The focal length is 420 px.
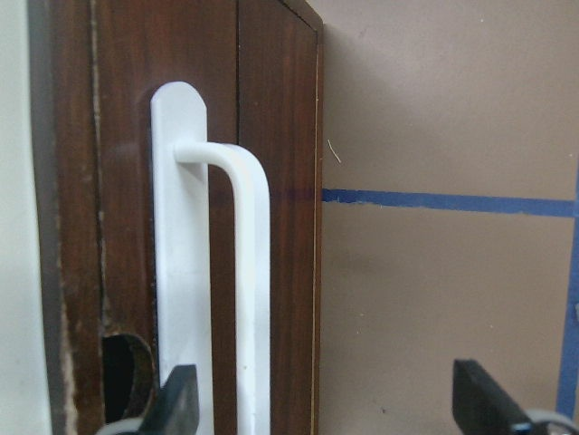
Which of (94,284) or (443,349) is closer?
(94,284)

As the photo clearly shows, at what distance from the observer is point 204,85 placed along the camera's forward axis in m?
0.170

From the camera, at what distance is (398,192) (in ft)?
0.923

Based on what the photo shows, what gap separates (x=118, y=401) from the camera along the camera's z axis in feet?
0.461

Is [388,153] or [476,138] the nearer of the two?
[476,138]

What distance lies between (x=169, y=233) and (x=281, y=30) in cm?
14.1

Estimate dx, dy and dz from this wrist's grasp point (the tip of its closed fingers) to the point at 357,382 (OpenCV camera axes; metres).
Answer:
(0.035, 0.063, 0.146)

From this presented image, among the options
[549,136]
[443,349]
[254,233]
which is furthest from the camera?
[443,349]

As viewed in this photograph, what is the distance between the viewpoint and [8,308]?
111mm

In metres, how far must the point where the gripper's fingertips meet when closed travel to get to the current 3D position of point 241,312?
0.042

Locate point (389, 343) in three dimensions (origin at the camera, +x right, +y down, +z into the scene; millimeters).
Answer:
(66, 90, 293)

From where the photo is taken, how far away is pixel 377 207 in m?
0.288

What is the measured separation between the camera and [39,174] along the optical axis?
4.46 inches

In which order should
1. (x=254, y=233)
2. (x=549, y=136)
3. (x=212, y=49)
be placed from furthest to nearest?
(x=549, y=136), (x=212, y=49), (x=254, y=233)

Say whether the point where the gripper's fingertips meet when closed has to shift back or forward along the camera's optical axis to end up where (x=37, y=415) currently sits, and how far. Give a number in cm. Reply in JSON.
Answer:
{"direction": "back", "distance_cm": 4.1}

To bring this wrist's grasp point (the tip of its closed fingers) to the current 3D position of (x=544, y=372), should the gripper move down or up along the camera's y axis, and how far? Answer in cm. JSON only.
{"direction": "down", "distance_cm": 3.6}

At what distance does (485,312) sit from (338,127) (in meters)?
0.155

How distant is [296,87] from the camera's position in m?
0.253

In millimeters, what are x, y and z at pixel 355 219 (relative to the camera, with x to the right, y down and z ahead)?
(43, 3, 295)

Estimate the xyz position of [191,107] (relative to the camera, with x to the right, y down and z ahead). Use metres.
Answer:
(-0.038, -0.040, 0.154)

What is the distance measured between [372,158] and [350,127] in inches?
1.05

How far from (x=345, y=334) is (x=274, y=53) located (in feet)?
0.652

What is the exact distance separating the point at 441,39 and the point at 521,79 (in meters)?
0.054

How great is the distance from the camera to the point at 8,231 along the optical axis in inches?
4.36

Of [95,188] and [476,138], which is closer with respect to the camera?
[95,188]

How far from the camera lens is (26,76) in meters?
0.110

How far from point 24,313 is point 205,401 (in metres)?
0.086
